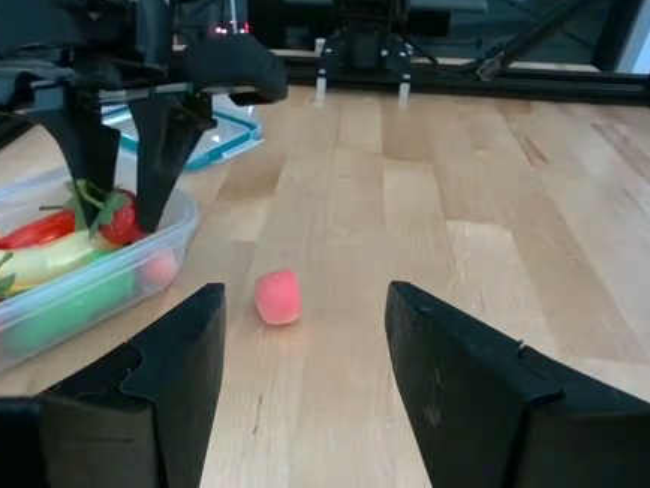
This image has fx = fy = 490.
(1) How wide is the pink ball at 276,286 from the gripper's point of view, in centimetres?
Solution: It measures about 2.6 centimetres.
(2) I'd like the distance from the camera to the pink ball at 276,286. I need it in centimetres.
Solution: 28.2 centimetres from the camera.
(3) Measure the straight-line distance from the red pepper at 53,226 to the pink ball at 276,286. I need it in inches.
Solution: roughly 6.0 inches
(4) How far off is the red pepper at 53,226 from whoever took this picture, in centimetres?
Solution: Estimated at 31.7 centimetres.
